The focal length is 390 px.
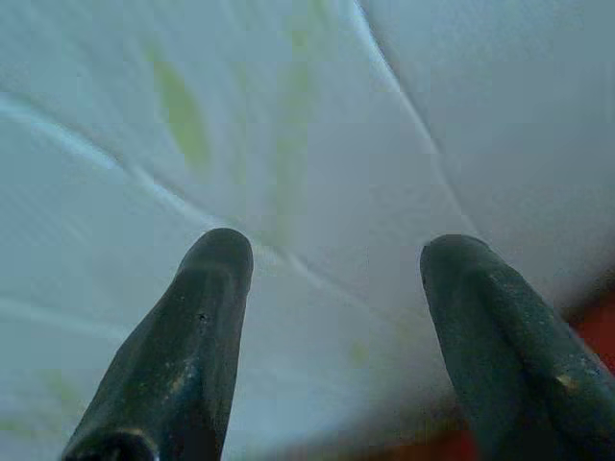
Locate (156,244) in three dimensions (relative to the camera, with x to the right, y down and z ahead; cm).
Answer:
(-7.2, 0.7, 18.4)

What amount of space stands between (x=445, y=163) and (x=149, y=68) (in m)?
0.140

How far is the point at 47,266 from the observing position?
0.176 meters

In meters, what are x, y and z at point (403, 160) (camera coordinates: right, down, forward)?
(0.045, -0.033, 0.189)

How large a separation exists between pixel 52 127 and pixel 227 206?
72 millimetres

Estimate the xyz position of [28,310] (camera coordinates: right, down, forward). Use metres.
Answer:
(-0.138, 0.040, 0.192)

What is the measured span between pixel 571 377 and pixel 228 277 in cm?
5.9

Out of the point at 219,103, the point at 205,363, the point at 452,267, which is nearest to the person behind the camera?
the point at 205,363

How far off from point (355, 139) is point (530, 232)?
0.171 metres

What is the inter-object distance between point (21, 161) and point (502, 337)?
0.526 feet

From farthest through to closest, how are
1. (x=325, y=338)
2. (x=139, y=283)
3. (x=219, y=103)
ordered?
(x=325, y=338), (x=139, y=283), (x=219, y=103)

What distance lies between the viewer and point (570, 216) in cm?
27.1

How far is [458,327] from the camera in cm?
8.0

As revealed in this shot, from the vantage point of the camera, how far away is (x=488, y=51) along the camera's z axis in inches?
6.25

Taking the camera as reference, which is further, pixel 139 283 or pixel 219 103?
pixel 139 283

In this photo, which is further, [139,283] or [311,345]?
[311,345]

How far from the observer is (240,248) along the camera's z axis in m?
0.095

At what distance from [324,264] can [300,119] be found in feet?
0.320

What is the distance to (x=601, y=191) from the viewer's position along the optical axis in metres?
0.257

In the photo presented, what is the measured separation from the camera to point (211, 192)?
0.172m

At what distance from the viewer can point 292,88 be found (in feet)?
0.486

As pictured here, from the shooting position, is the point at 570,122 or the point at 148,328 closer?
the point at 148,328

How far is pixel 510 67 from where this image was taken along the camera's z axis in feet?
0.549
